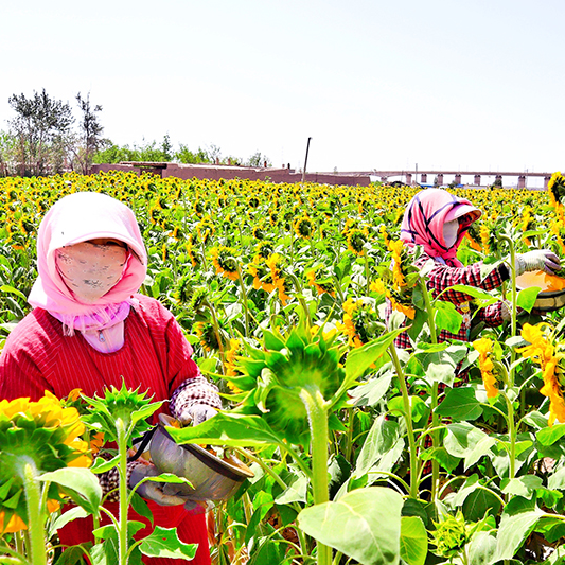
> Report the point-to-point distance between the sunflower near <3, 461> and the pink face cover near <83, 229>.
roughly 0.99 meters
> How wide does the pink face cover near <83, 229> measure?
Looks like 0.31 meters.
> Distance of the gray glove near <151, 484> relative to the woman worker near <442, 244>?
1.88 meters
